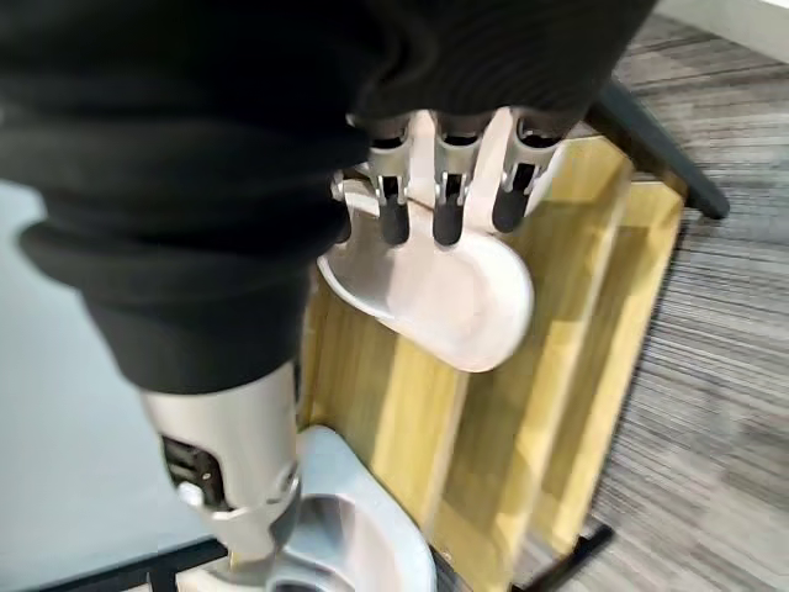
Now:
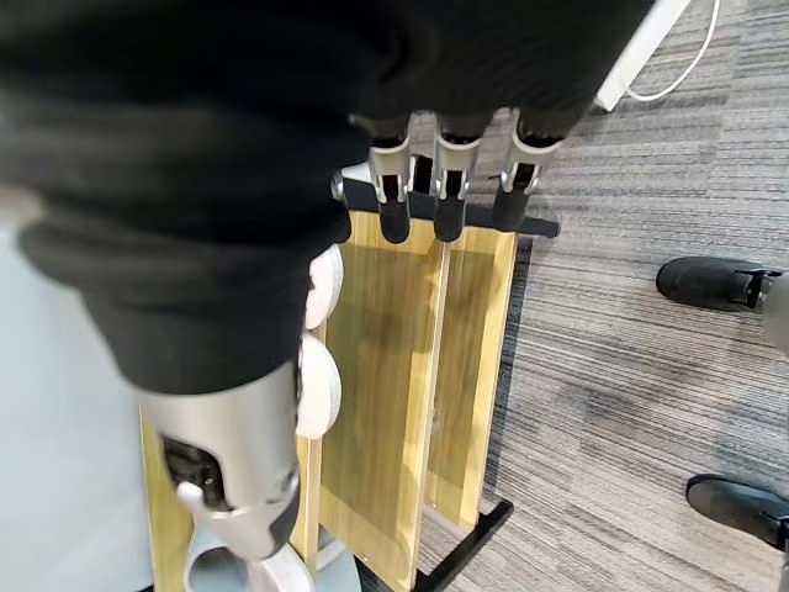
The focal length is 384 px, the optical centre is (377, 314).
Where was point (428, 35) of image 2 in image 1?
on the gripper
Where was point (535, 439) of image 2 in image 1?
[659, 460]
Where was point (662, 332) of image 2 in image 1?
out of view
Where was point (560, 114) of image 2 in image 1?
on the gripper
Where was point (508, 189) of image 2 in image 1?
on the gripper
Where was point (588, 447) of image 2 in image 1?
[735, 476]
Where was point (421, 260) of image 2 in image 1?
[584, 204]
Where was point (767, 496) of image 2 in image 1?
out of view
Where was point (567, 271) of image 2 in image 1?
[735, 260]
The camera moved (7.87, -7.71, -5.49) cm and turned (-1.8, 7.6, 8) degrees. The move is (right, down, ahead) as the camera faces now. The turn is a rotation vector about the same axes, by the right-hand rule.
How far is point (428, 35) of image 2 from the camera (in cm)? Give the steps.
In image 1: it moves with the camera, so can't triangulate
Estimated depth ~ 5.1 cm
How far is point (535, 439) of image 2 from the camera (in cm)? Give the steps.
In image 1: (659, 460)
Lens distortion: small
With the camera's turn undone = (659, 460) rotated by (1.8, -7.6, -8) degrees = (600, 401)
Disparity in x = 600 - 535 = 65 px
Pixels from centre = 600 - 377 = 223 px
Depth = (focal length * move right - pixels from centre * move ahead) / disparity = (384 * 7.87 - 223 * (-5.49)) / 65 = (3022.08 - (-1224.27)) / 65 = 4246.35 / 65 = 65.3 cm
